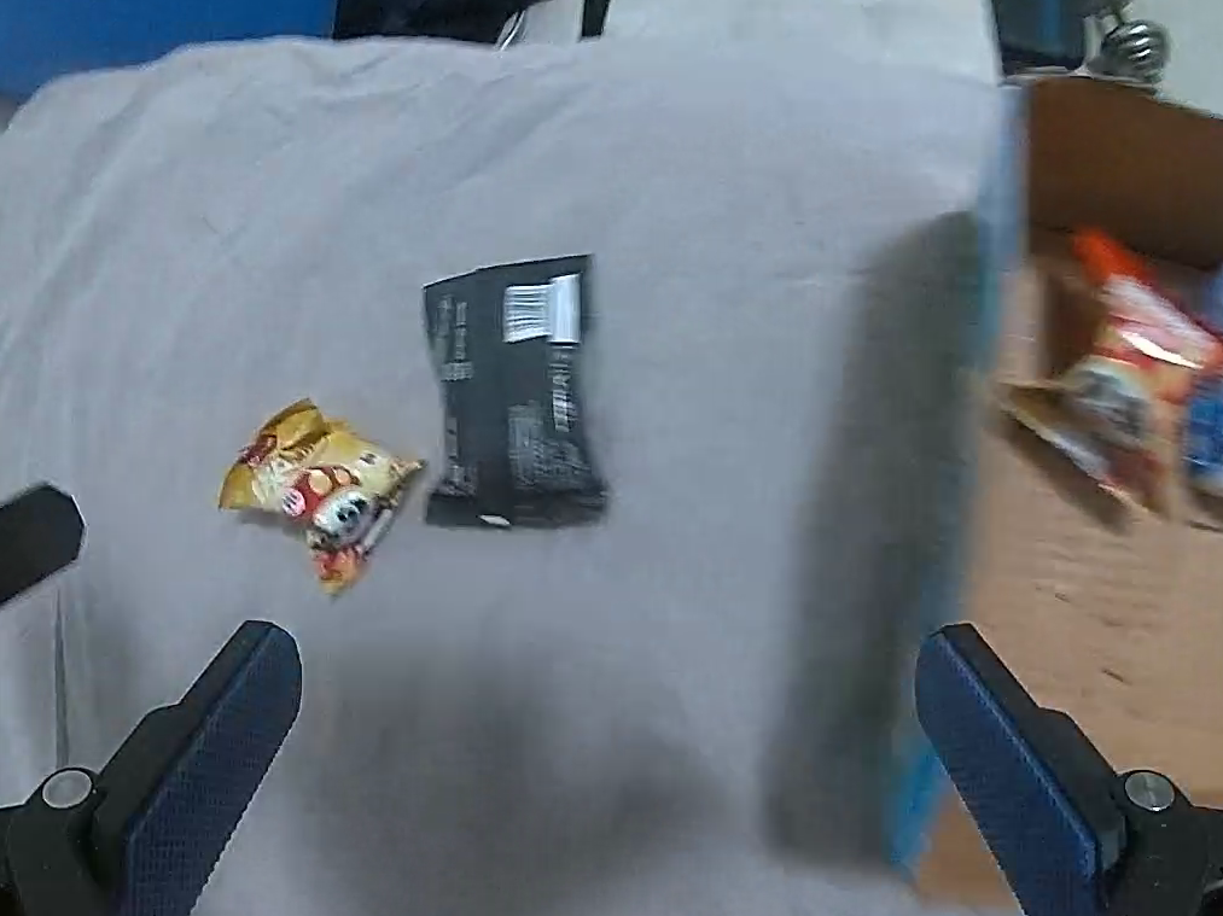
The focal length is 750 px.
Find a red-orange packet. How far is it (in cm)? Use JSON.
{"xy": [1125, 371], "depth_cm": 22.3}
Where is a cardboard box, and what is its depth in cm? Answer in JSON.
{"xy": [1216, 564], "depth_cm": 24.6}
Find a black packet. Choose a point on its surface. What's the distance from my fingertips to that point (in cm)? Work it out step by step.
Where the fingertips would meet: at (611, 622), depth ≈ 12.9 cm
Black packet: at (518, 395), depth ≈ 32.1 cm
Ahead = object depth − fingertip depth = 32.1 − 12.9 = 19.2 cm
Right of the fingertips ≈ -3.9 cm
Down from the fingertips ≈ -4.6 cm
Distance = √(ahead² + right² + down²) = √(19.2² + (-3.9)² + (-4.6)²) = 20.1 cm
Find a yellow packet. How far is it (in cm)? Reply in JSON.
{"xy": [316, 488], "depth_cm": 31.6}
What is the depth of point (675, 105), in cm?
34.4
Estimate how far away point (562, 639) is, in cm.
31.3
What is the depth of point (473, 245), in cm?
35.8
